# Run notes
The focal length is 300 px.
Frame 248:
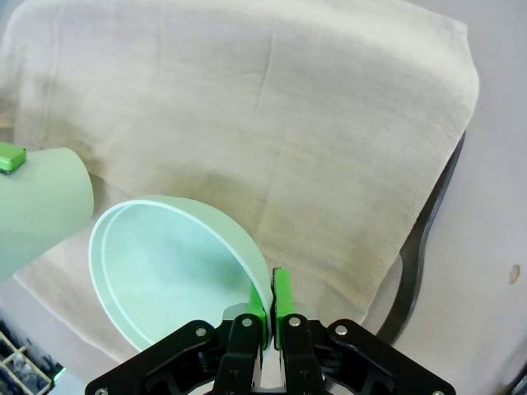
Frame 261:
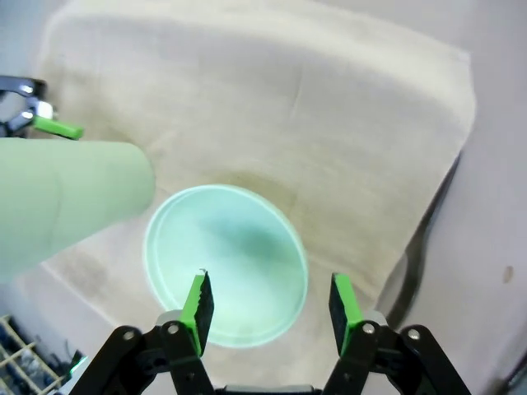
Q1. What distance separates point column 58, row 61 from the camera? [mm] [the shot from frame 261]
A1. 251 mm

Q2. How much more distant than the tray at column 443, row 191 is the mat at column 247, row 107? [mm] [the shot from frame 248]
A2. 35 mm

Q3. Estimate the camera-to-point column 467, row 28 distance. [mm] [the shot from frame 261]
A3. 157 mm

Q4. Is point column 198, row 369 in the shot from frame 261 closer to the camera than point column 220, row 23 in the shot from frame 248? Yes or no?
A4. Yes

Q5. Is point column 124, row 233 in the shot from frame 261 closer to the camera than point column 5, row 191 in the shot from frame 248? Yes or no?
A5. No

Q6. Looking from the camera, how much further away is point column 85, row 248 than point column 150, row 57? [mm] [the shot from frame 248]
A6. 50 mm

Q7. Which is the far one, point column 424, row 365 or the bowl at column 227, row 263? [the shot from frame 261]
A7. The bowl at column 227, row 263

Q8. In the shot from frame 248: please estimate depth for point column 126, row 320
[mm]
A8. 160 mm

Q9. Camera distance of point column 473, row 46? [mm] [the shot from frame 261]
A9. 160 mm

